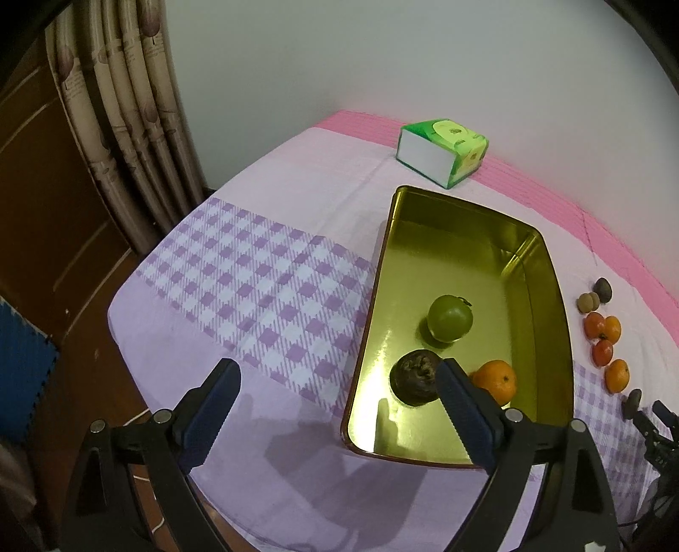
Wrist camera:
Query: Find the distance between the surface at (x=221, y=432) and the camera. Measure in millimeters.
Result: 158 millimeters
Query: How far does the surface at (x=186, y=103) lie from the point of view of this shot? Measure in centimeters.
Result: 64.8 centimeters
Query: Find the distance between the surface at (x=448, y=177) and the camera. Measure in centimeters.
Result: 31.1 centimeters
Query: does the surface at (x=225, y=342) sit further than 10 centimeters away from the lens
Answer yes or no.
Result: yes
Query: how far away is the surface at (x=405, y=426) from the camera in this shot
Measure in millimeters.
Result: 167 millimeters
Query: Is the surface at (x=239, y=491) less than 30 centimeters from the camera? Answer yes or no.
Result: yes
